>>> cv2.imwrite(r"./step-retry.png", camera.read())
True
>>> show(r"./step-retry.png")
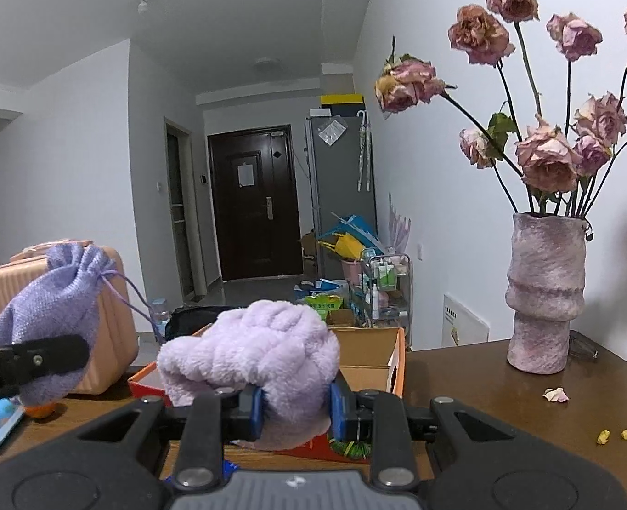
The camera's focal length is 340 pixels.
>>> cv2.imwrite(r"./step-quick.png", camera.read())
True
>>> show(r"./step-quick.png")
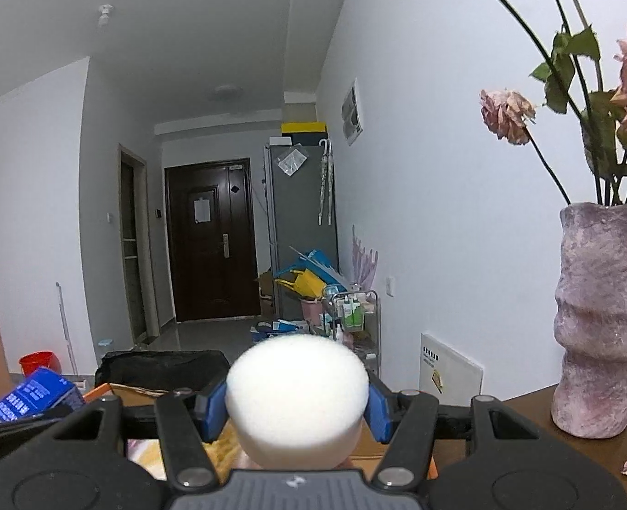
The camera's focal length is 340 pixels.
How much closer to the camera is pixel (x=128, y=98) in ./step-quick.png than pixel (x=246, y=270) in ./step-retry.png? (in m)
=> 1.83 m
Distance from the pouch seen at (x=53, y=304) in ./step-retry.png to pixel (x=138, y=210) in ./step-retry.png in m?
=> roughly 2.83 m
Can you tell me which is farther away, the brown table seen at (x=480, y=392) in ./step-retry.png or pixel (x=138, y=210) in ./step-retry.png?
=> pixel (x=138, y=210) in ./step-retry.png
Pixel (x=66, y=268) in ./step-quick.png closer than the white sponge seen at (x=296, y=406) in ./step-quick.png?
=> no
